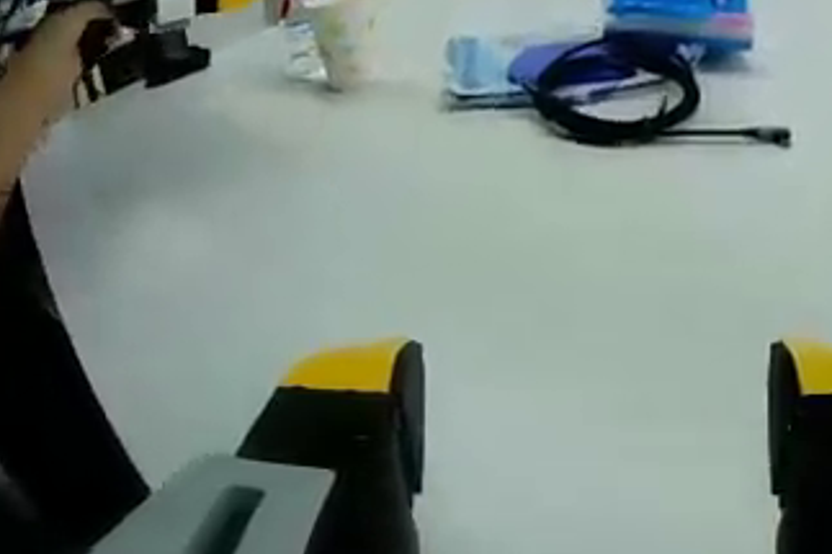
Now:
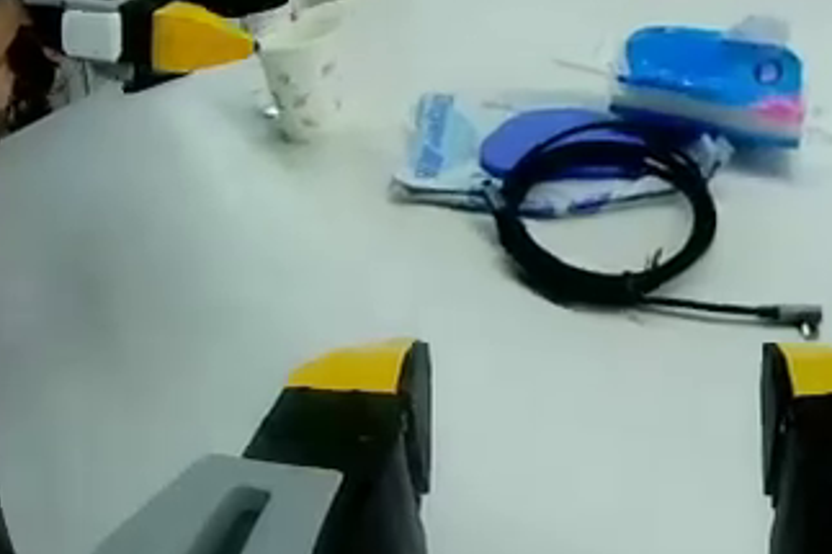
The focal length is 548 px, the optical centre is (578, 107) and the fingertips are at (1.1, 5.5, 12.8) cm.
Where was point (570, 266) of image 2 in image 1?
[601, 120]
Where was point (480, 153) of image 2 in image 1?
[508, 72]
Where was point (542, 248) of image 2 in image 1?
[578, 112]
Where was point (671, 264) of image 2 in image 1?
[673, 113]
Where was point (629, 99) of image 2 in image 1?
[619, 24]
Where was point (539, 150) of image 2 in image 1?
[560, 61]
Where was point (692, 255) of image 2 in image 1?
[686, 111]
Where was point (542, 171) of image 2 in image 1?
[561, 77]
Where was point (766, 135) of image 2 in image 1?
[726, 38]
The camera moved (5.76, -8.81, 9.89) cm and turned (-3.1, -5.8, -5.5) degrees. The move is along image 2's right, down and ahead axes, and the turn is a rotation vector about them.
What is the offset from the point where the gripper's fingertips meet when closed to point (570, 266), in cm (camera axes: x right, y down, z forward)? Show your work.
In image 1: (601, 120)
Lens distortion: small
Without the rotation = (601, 120) rotated by (3.1, 5.8, 5.5) degrees = (657, 95)
Disparity in y = 95 - 266 = -171 px
Pixels from centre = 95 - 107 = -12 px
Depth = (focal length * move down - pixels from centre * move ahead) / disparity = (548 * (-8.81) - (-12) * 9.89) / (-171) = (-4827.88 - (-118.68)) / (-171) = -4709.2 / (-171) = 27.5 cm
Right of the camera: about -0.4 cm
Down from the camera: about 8.2 cm
From the fingertips = (right, down, depth) - fingertips = (-0.4, 8.2, 27.5) - (1.1, 5.5, 12.8) = (-1.5, 2.7, 14.7) cm
Between the fingers? no
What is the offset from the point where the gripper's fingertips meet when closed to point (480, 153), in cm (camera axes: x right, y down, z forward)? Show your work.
In image 1: (508, 72)
Lens distortion: small
Without the rotation = (508, 72) rotated by (3.1, 5.8, 5.5) degrees = (569, 39)
Disparity in y = 39 - 153 = -114 px
Pixels from centre = 39 - 107 = -68 px
Depth = (focal length * move down - pixels from centre * move ahead) / disparity = (548 * (-8.81) - (-68) * 9.89) / (-114) = (-4827.88 - (-672.52)) / (-114) = -4155.36 / (-114) = 36.5 cm
Right of the camera = (x - centre x) * depth / focal length = (480 - 578) * 36.5 / 548 = -6.5 cm
Down from the camera = (y - centre y) * depth / focal length = (153 - 107) * 36.5 / 548 = 3.1 cm
From the fingertips = (right, down, depth) - fingertips = (-6.5, 3.1, 36.5) - (1.1, 5.5, 12.8) = (-7.6, -2.4, 23.7) cm
Between the fingers? no
